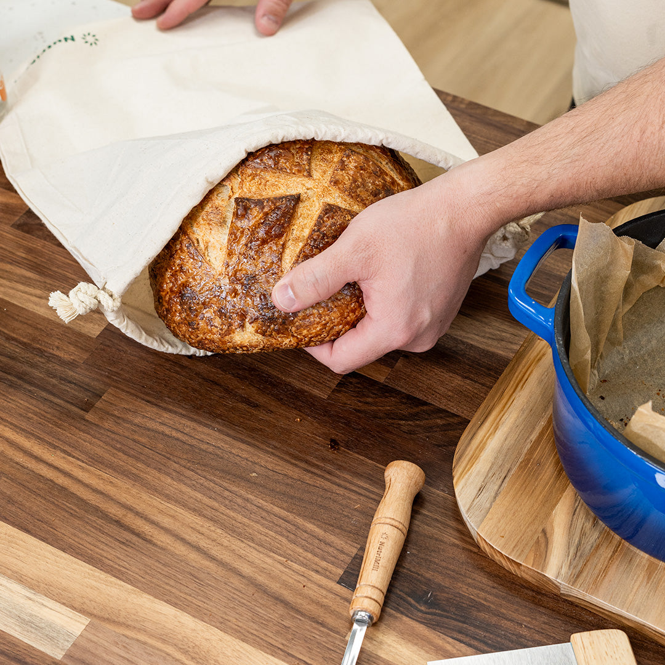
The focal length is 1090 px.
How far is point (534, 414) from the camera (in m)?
0.893
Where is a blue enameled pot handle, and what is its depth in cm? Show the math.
Position in the image: (525, 272)
Edges: (526, 326), (552, 226)
Apparent size = √((552 - 526)² + (326 - 226)²) = 103 px
Physical size ≈ 7.6 cm
Depth = focal length · physical size / apparent size = 1090 · 7.6 / 103 = 80.4 cm
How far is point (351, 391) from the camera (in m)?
0.941
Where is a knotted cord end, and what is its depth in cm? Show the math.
Position in the image: (82, 301)
Edges: (49, 305), (119, 297)
Apparent size = √((119 - 49)² + (305 - 297)²) = 70 px
Physical size ≈ 5.6 cm
Depth = focal length · physical size / apparent size = 1090 · 5.6 / 70 = 87.2 cm
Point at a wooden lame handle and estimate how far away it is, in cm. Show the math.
Position in the image: (386, 537)
Edges: (364, 611), (409, 462)
Apparent size = √((409 - 364)² + (611 - 462)²) = 156 px
Physical size ≈ 11.7 cm
Depth = focal length · physical size / apparent size = 1090 · 11.7 / 156 = 81.8 cm
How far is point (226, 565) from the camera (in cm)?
83.5
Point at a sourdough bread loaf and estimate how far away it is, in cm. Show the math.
Position in the image: (268, 245)
Edges: (175, 335), (372, 146)
Apparent size = √((372 - 175)² + (335 - 146)²) = 273 px
Physical size ≈ 22.3 cm
Depth = focal length · physical size / apparent size = 1090 · 22.3 / 273 = 89.0 cm
